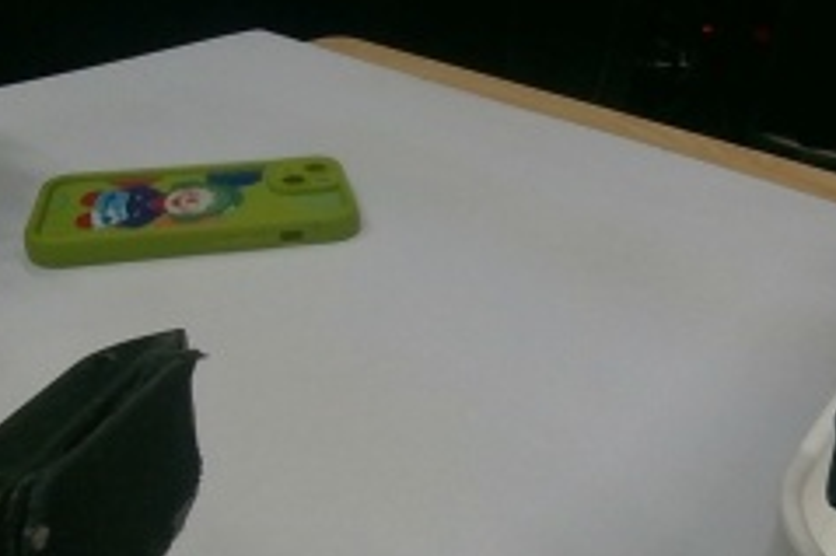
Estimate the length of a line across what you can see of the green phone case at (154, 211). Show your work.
Actual size ≈ 14.8 cm
Edges: (31, 224), (351, 193)
Size in the image = sqrt((351 - 31)^2 + (224 - 193)^2) = 321 px
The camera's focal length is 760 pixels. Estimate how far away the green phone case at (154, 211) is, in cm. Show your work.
Depth = focal length * actual size / size in the image = 760 * 14.8 / 321 = 35.0 cm
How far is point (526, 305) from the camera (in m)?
0.323
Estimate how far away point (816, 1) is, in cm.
156.6
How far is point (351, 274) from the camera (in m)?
0.339
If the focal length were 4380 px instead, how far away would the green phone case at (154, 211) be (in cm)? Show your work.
Depth = focal length * actual size / size in the image = 4380 * 14.8 / 321 = 201.9 cm
